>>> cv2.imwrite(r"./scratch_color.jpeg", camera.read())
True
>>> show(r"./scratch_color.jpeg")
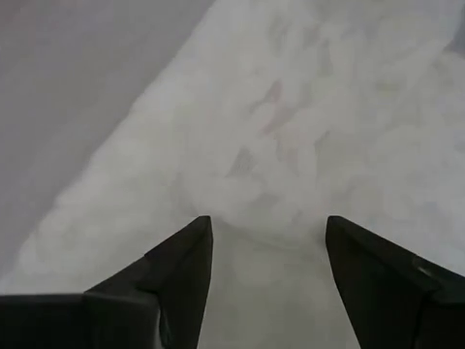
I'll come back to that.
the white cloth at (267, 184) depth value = 14 centimetres.
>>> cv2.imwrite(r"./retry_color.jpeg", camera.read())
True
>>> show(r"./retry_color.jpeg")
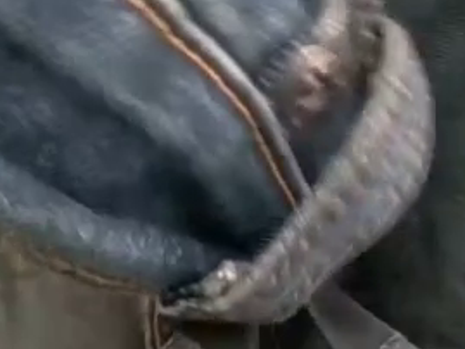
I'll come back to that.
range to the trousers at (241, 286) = 8 centimetres.
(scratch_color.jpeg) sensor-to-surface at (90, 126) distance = 16 centimetres.
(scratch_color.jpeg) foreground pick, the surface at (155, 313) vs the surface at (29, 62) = The surface at (155, 313).
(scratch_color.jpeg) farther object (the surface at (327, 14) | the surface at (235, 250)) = The surface at (327, 14).
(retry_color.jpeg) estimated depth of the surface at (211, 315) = 8 centimetres.
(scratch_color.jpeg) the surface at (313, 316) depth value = 12 centimetres.
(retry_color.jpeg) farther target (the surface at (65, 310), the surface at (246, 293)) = The surface at (65, 310).
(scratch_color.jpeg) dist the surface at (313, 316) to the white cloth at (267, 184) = 6 centimetres.
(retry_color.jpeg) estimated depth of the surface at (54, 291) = 11 centimetres.
